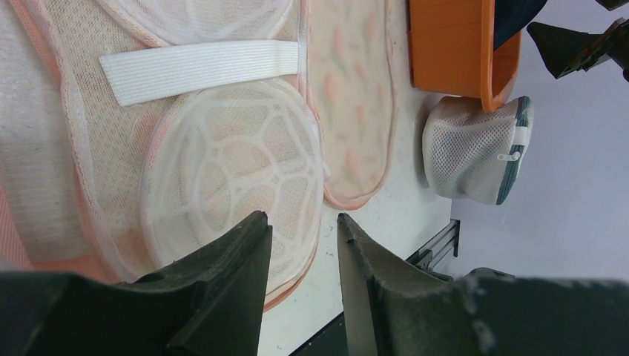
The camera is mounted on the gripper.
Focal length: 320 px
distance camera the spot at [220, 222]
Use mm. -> 213 mm.
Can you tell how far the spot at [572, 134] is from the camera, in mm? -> 622 mm.
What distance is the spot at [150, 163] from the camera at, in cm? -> 14.9 cm.
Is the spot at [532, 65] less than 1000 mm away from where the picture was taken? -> Yes.
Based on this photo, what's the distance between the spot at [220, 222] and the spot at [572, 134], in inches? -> 28.1 in.
